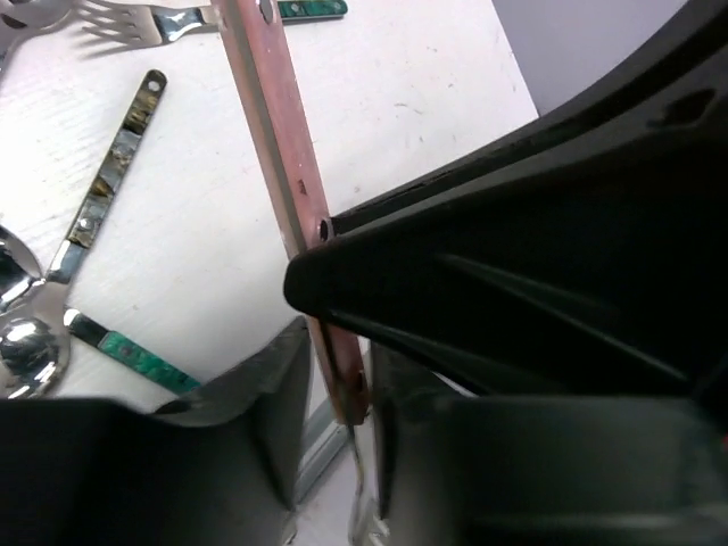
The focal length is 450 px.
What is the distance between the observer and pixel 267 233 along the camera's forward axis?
1.013 feet

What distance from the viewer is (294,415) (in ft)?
0.368

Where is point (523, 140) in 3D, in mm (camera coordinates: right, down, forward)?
(36, -29, 94)

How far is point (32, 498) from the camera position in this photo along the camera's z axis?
3.0cm

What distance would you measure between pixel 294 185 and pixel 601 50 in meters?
0.591

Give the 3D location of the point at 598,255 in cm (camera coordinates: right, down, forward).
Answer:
(4.4, -0.4, 8.1)

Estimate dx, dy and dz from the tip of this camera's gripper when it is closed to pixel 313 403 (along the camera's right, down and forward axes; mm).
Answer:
(-25, 75, 174)

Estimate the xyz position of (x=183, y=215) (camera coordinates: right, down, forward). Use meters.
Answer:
(-0.105, -0.038, 0.273)

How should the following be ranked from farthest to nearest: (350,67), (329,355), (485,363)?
1. (350,67)
2. (329,355)
3. (485,363)

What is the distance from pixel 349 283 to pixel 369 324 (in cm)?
1.1

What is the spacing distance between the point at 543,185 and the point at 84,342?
9.50 inches

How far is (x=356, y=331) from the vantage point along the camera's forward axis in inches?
4.11

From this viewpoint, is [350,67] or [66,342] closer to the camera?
[66,342]

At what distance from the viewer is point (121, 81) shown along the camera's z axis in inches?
10.08

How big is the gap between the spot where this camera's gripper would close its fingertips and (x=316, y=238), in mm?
48

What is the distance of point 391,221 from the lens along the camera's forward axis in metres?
0.091

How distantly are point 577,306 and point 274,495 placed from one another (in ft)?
0.230

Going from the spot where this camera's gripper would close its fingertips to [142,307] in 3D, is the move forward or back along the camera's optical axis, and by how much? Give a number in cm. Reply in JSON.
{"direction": "forward", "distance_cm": 10.5}

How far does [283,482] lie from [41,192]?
21.4cm

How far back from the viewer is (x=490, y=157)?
0.095 m

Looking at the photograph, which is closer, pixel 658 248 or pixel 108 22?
pixel 658 248

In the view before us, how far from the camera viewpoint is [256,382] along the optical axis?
3.49 inches

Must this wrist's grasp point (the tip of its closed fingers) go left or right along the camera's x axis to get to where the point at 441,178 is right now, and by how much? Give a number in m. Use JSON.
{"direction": "right", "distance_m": 0.024}

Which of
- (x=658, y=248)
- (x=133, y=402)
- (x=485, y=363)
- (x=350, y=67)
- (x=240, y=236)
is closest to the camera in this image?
(x=658, y=248)

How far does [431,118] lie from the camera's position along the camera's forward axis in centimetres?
43.0

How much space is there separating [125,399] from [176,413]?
205 mm

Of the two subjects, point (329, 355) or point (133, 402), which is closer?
point (329, 355)
